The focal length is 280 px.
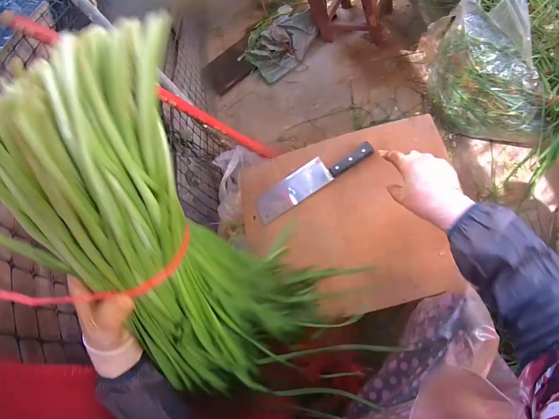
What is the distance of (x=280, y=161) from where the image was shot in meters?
0.62

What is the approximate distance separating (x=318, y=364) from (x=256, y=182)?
0.50 meters

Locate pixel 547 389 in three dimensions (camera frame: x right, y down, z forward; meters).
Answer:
(0.216, 0.155, 0.114)

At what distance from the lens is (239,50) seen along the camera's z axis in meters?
1.29

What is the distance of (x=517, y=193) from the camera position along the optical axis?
589 millimetres

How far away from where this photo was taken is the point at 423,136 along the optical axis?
50.5cm

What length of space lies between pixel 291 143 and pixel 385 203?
53.5 cm

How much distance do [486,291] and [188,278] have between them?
28.8 centimetres

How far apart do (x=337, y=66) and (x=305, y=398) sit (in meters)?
1.20

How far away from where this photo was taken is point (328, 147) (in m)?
0.58

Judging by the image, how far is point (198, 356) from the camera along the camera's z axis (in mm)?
221

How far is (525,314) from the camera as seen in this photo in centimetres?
17.4

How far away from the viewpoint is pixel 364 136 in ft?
1.80

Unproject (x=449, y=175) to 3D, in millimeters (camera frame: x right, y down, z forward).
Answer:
(206, -46, 299)

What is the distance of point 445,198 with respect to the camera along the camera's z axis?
0.864 feet

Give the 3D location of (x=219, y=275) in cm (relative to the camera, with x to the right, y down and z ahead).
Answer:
(-5.6, 5.8, 24.3)
